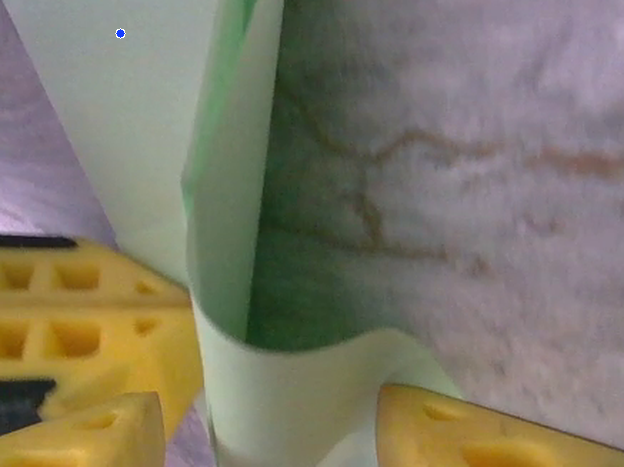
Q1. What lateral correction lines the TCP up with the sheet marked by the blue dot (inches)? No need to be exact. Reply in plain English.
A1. It comes to 1 in left.

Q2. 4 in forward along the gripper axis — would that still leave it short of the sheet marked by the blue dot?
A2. nope

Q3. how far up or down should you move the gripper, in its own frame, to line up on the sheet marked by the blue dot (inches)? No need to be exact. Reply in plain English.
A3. Around 2 in up, I think.

